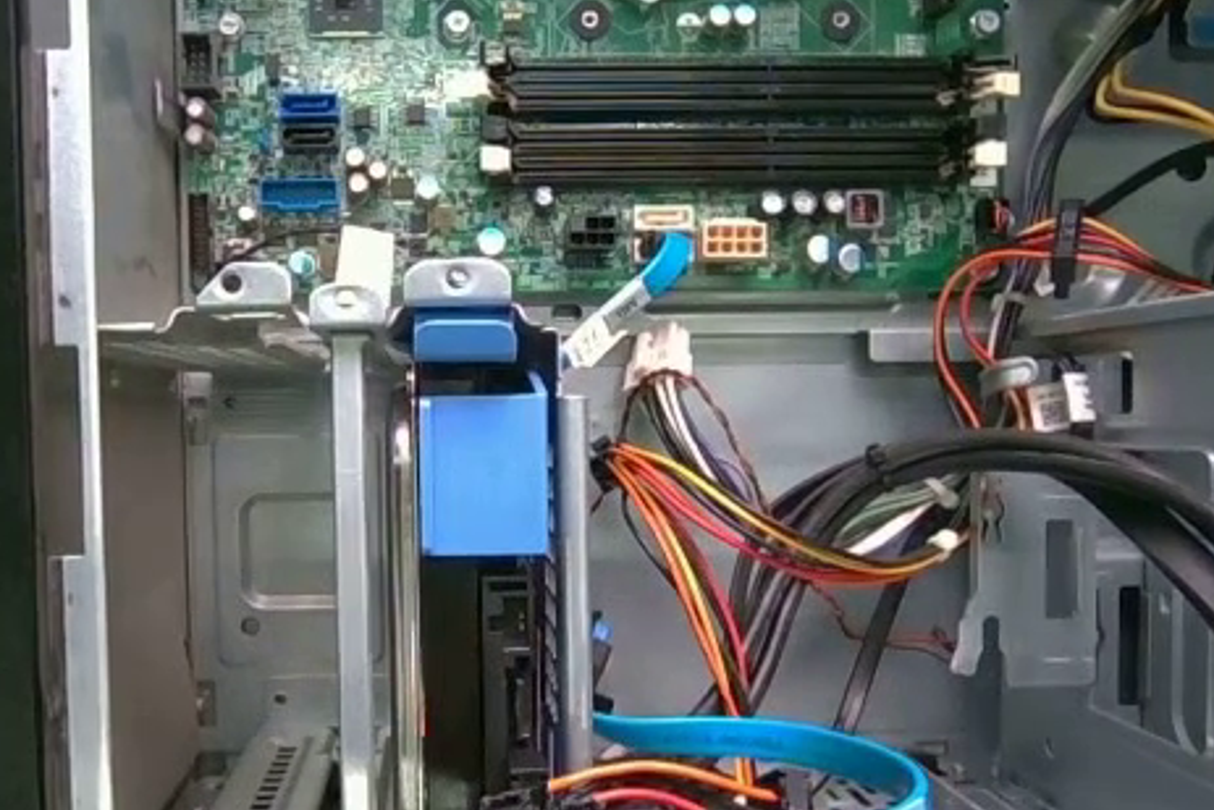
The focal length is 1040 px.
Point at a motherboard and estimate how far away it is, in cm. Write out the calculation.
Position in the image: (538, 43)
Endpoints: (179, 56), (1002, 56)
Size in pixels = 1002 - 179 = 823 px
Real size ≈ 24.7 cm
Distance from the camera = focal length · real size / size in pixels = 1040 · 24.7 / 823 = 31.2 cm
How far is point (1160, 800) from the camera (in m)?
0.26
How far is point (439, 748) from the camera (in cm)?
17.8
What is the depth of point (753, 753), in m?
0.21
